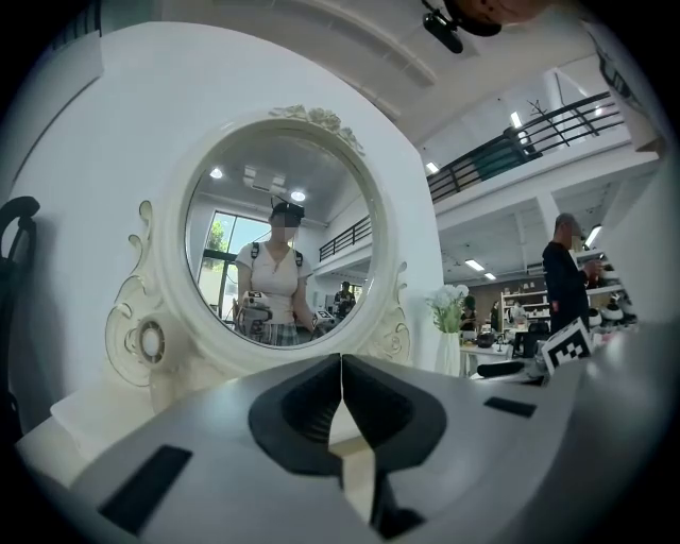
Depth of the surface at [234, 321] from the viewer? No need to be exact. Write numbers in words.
two hundred fifty-five millimetres
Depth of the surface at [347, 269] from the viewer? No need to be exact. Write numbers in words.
four hundred eight millimetres
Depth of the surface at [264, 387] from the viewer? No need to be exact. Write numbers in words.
sixty-one millimetres
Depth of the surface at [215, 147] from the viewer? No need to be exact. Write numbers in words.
two hundred thirty-one millimetres
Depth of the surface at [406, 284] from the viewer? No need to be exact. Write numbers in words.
four hundred thirty-one millimetres
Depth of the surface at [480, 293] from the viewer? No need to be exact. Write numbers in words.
five thousand forty-two millimetres
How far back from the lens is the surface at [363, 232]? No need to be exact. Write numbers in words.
four hundred fifty-five millimetres
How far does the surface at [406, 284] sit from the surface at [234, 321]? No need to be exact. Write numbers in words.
four hundred twenty-one millimetres
